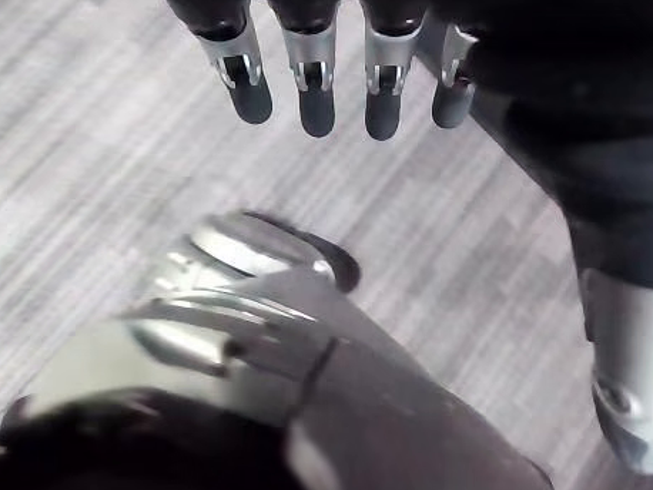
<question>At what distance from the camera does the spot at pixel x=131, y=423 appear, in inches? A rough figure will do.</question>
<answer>around 6in</answer>
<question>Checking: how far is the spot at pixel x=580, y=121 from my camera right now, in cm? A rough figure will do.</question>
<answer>around 6cm</answer>
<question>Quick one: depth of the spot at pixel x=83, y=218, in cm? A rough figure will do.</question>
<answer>around 56cm</answer>
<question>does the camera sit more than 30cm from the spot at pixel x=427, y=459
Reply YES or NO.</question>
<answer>NO</answer>
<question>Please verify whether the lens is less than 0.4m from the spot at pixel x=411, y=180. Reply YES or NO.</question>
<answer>NO</answer>
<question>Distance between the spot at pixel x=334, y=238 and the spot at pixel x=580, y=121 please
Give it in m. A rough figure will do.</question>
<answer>around 0.55m</answer>
